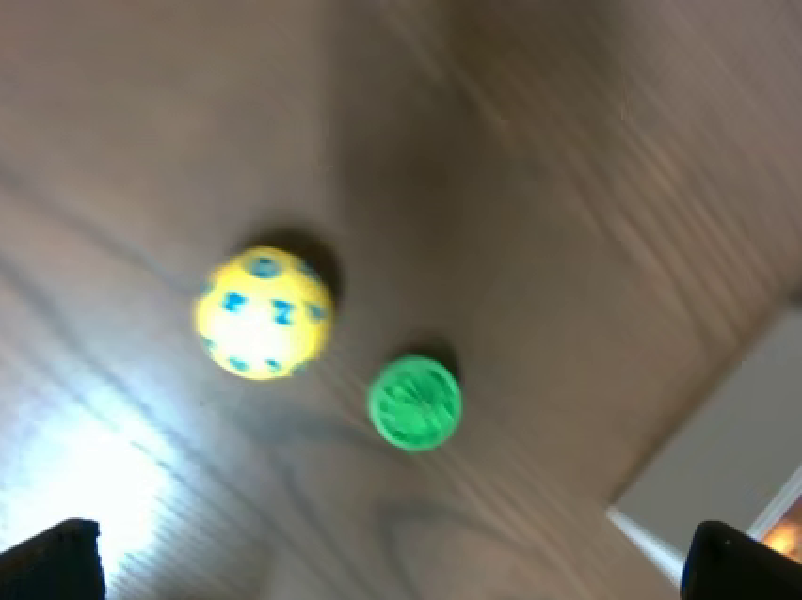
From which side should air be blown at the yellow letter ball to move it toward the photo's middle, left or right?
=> left
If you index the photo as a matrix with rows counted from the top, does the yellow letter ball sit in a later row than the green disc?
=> no
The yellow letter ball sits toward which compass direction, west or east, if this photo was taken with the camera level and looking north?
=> west
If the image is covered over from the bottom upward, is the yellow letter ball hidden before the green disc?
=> no
